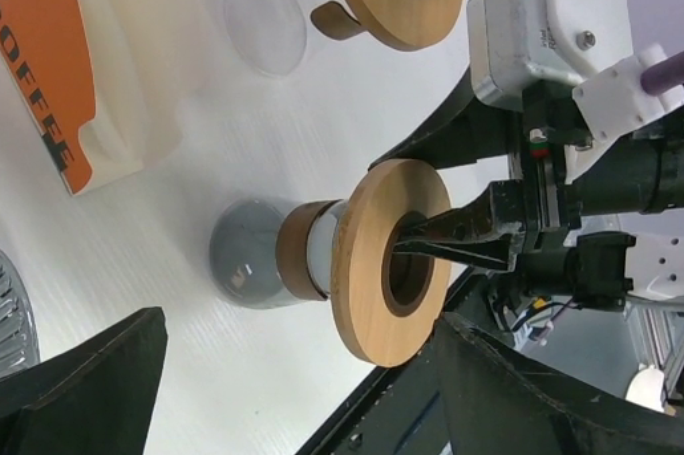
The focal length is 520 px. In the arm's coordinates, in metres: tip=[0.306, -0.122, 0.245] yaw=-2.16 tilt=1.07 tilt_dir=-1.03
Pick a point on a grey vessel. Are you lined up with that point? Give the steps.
Grey vessel: pixel (249, 255)
Going straight down, the gripper lands at: (79, 303)
Offset right in the image ≈ 0.121 m
Offset up in the image ≈ 0.034 m
Image right, in the arm's axes = (cos(yaw), sin(yaw)) = (cos(-2.16), sin(-2.16)) = (-0.556, -0.831)
Image up, in the arm's axes = (-sin(yaw), cos(yaw)) = (0.831, -0.556)
Move = offset right * image right + offset up * image up = 0.121 * (-0.556, -0.831) + 0.034 * (0.831, -0.556) = (-0.039, -0.119) m
Target = tip + move = (0.306, -0.122) + (-0.039, -0.119) = (0.267, -0.241) m
Length of the move = sqrt((-0.039)^2 + (-0.119)^2) = 0.125 m
Lined up (within 0.02 m)? 0.125 >= 0.02, so no
